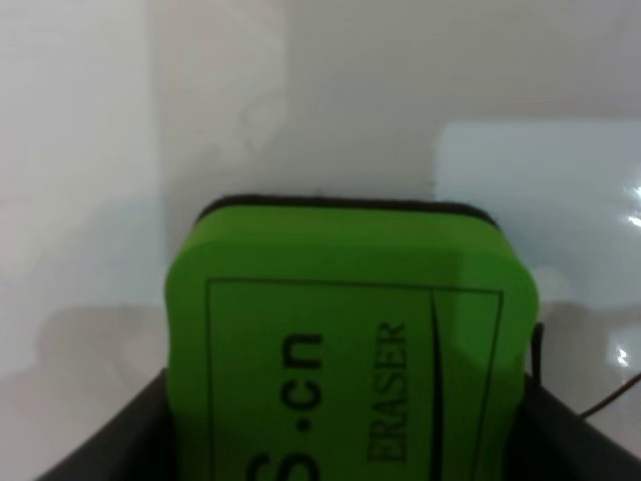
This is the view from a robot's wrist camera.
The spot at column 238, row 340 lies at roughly 9 centimetres from the camera.
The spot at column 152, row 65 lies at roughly 10 centimetres from the camera.
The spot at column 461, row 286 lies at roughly 9 centimetres from the camera.
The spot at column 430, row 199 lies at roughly 11 centimetres from the camera.
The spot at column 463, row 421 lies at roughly 10 centimetres from the camera.
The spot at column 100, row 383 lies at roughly 13 centimetres from the camera.
